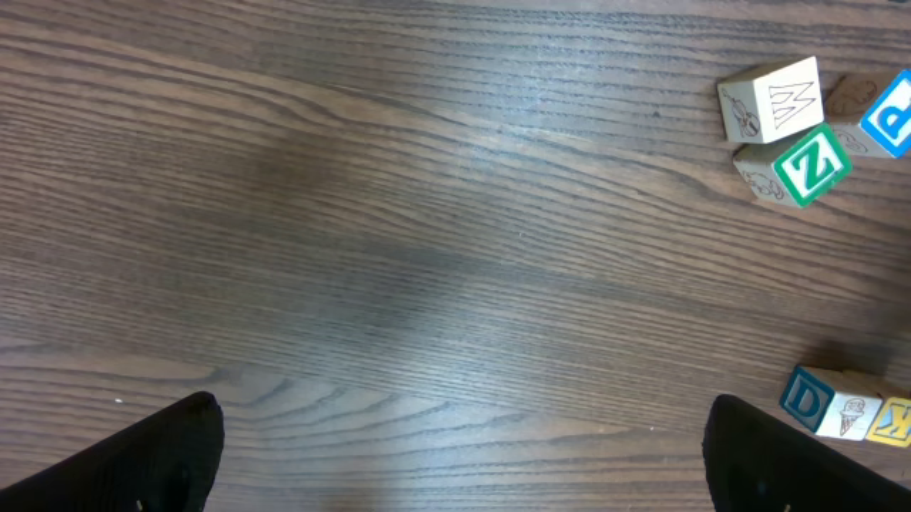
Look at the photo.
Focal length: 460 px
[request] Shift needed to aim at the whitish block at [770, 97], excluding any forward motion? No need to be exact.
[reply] 142 millimetres to the right, 46 millimetres up
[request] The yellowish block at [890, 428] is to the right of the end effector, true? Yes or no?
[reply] Yes
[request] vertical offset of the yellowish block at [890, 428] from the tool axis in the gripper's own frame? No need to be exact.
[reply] 133 millimetres down
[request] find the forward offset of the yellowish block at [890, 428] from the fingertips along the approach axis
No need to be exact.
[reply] 124 millimetres
